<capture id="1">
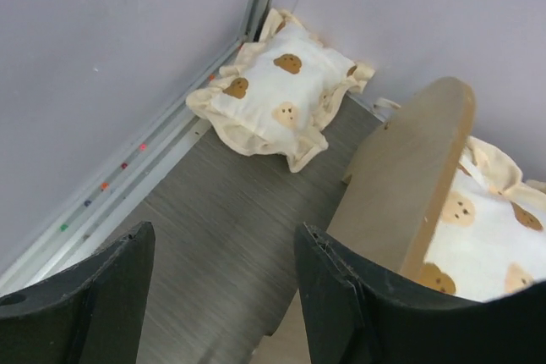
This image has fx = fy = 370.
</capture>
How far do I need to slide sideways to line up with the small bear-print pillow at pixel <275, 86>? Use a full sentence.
Relative to the jaws, the side-to-side position of the small bear-print pillow at pixel <275, 86> is 58 millimeters right.
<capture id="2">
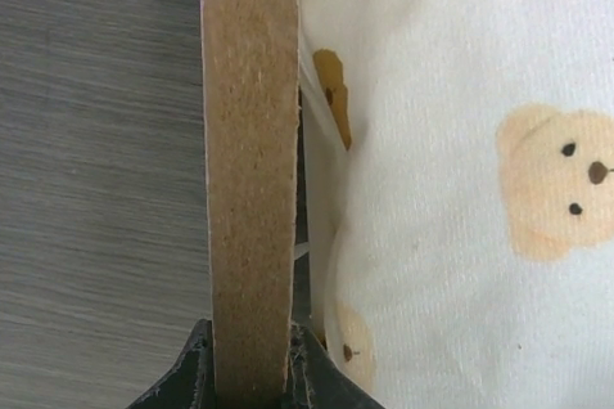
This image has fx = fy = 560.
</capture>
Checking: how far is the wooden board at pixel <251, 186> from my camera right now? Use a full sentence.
From the lens, the wooden board at pixel <251, 186> is about 84 millimeters away.
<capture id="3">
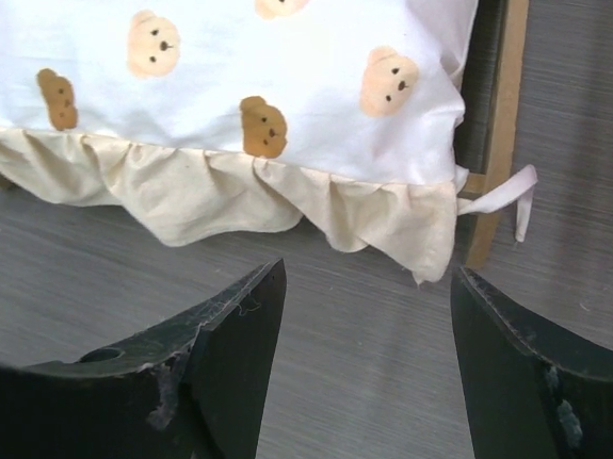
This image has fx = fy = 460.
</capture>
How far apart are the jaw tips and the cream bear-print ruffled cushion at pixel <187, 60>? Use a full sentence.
The Euclidean distance from the gripper fingertips to the cream bear-print ruffled cushion at pixel <187, 60> is 193 millimeters.
